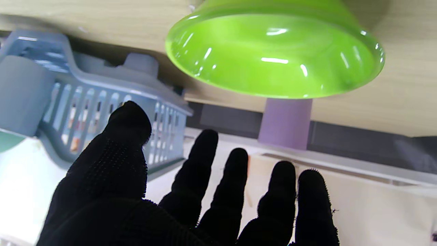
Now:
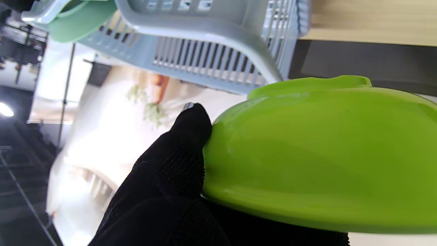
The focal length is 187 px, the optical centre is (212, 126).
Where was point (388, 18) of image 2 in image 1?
[238, 103]
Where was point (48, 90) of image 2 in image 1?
out of view
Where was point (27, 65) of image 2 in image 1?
out of view
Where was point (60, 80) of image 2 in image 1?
out of view
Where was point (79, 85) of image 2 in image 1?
out of view
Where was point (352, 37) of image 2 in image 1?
[225, 105]
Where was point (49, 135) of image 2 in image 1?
out of view
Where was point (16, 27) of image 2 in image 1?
out of view
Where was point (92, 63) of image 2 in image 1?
out of view
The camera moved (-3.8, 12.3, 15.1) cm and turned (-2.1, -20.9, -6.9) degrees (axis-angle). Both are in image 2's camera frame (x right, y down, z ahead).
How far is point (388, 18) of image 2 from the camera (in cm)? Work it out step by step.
Same point in image 1: (238, 103)
Lens distortion: small
With the camera's turn undone = (238, 103) rotated by (2.1, 20.9, 6.9) degrees = (319, 101)
Parallax in y = 101 - 18 = 83 px
Pixels from centre = 101 - 126 = -25 px
Depth = (focal length * move down - pixels from centre * move ahead) / parallax = (187 * 12.3 - (-25) * 15.1) / 83 = (2300.1 - (-377.5)) / 83 = 2677.6 / 83 = 32.3 cm
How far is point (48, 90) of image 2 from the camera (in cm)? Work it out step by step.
Same point in image 1: out of view, so can't triangulate
Estimated depth ≈ 247.1 cm
